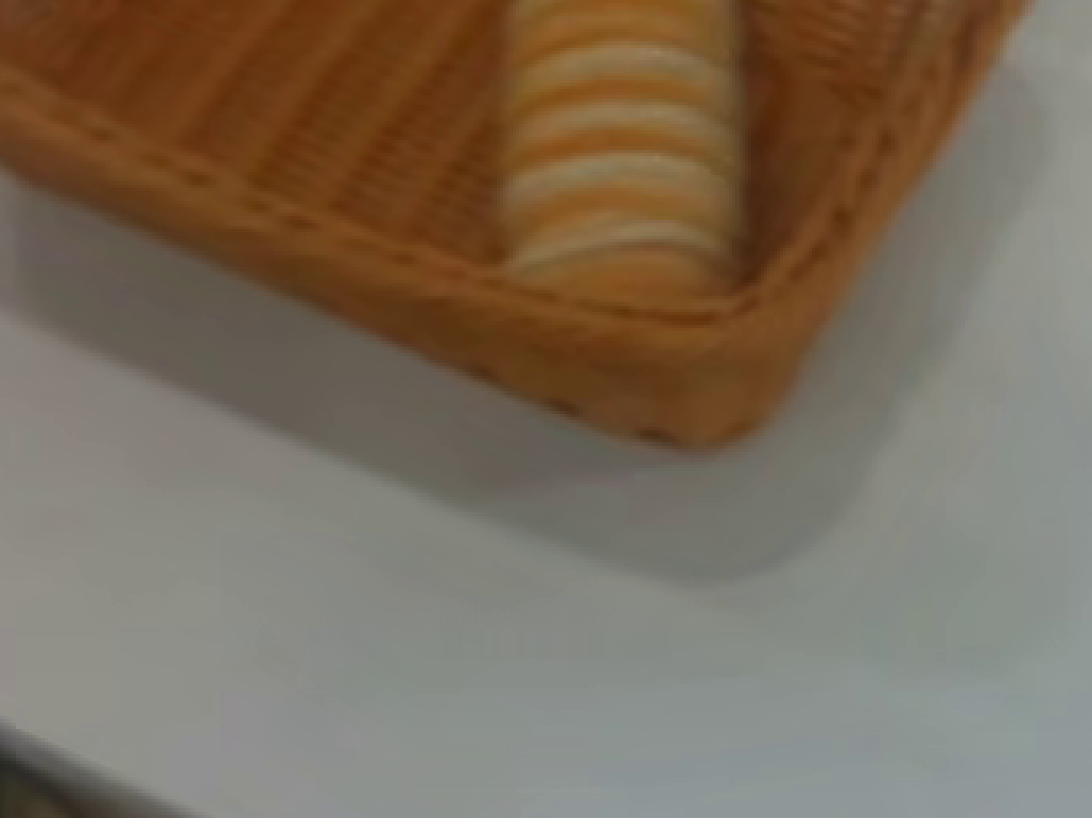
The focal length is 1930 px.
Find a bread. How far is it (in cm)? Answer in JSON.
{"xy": [622, 163], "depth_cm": 47.3}
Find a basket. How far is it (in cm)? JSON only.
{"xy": [211, 20], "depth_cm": 55.4}
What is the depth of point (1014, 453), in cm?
50.1
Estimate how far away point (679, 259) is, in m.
0.47
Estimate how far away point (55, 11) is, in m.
0.54
